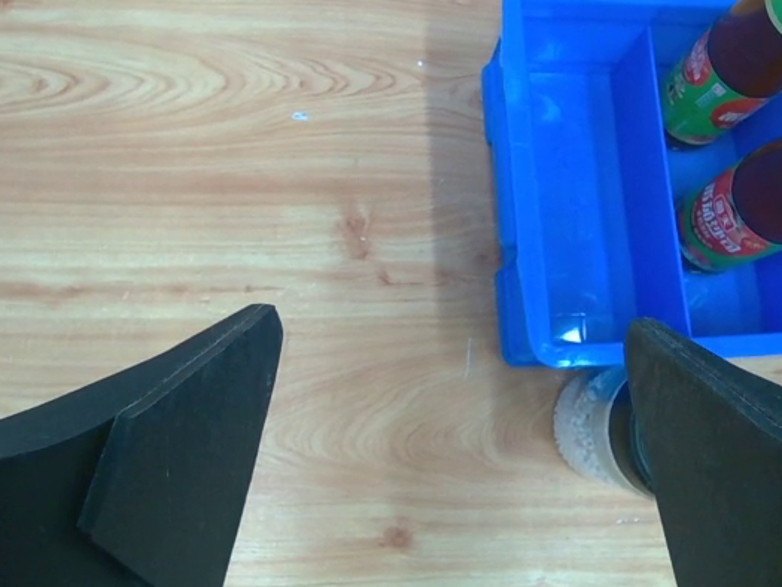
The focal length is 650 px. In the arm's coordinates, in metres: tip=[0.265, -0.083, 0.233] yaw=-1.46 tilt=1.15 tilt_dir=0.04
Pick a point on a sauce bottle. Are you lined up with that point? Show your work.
Sauce bottle: at (763, 43)
Spot straight below the gripper: (392, 384)
Gap right in the image ≈ 0.162 m
Gap up in the image ≈ 0.155 m
Image right, in the arm's axes = (cos(yaw), sin(yaw)) = (cos(-1.46), sin(-1.46)) = (0.111, -0.994)
Image up, in the arm's axes = (-sin(yaw), cos(yaw)) = (0.994, 0.111)
Move = gap right × image right + gap up × image up = 0.162 × (0.111, -0.994) + 0.155 × (0.994, 0.111) = (0.172, -0.144) m
Target = tip + move = (0.265, -0.083) + (0.172, -0.144) = (0.437, -0.227) m
Distance to move = √(0.172² + (-0.144)²) = 0.224 m
Lined up (within 0.02 m)? 0.224 ≥ 0.02, so no
